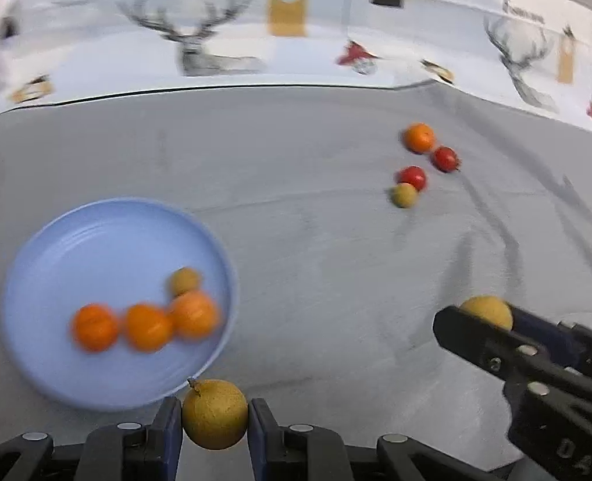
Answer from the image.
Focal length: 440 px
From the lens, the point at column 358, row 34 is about 66 cm away.
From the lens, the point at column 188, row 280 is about 35 cm away.
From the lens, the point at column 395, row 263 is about 43 cm away.
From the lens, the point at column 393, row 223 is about 46 cm away.
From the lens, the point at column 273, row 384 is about 33 cm away.
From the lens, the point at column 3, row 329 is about 30 cm away.
